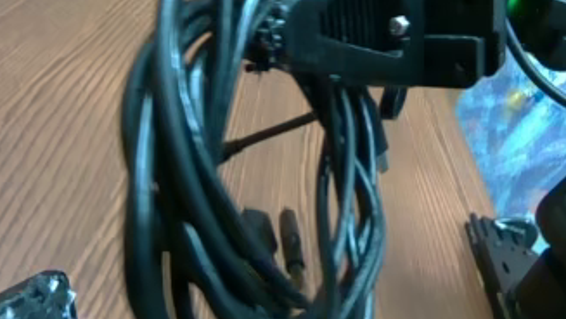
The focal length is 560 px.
Input: Which is the more faraway one, the point at column 255, row 186 or the point at column 565, row 292?
A) the point at column 255, row 186
B) the point at column 565, row 292
Output: A
Input: Need to know how much deeper the point at column 547, row 252 is than the point at column 400, row 32.
A) 7 centimetres
B) 28 centimetres
C) 15 centimetres
Output: B
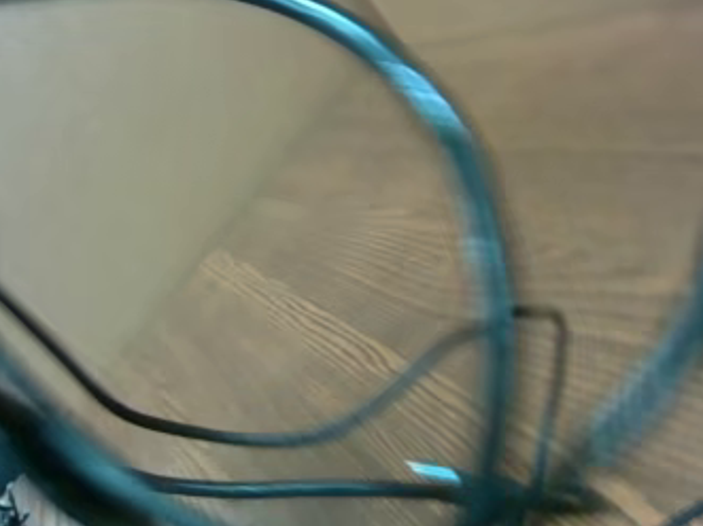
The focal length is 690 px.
Input: Which is the more faraway one, the point at column 224, row 261 or the point at column 523, row 397?
A) the point at column 523, row 397
B) the point at column 224, row 261
Output: B
Input: Need to know how much deeper the point at column 275, row 404 is than the point at column 417, row 429.
A) 24 centimetres
B) 14 centimetres
Output: B
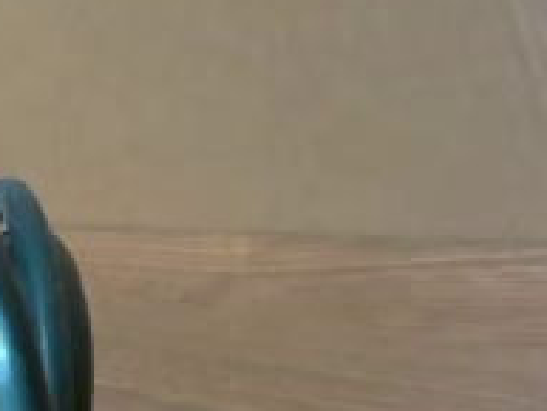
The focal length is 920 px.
Input: Which is the more faraway one, the point at column 194, row 52 or the point at column 46, row 140?
A) the point at column 194, row 52
B) the point at column 46, row 140
Output: B
Input: Need to know how much deeper the point at column 264, row 316 is than the point at column 531, row 1.
A) 5 centimetres
B) 8 centimetres
C) 13 centimetres
D) 3 centimetres
Output: C
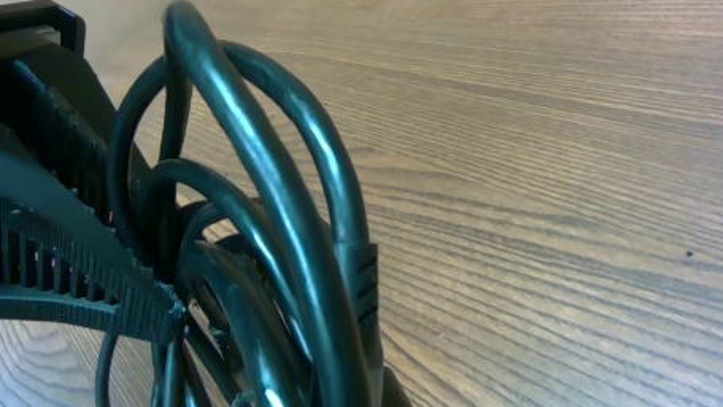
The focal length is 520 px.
Input: Which is the more faraway one, the point at column 253, row 226 or the point at column 490, row 126?
A) the point at column 490, row 126
B) the point at column 253, row 226
Output: A
Input: Need to know how much deeper the point at column 561, row 134 is than the point at column 307, row 299.
A) 30 centimetres
B) 44 centimetres
C) 67 centimetres
Output: A
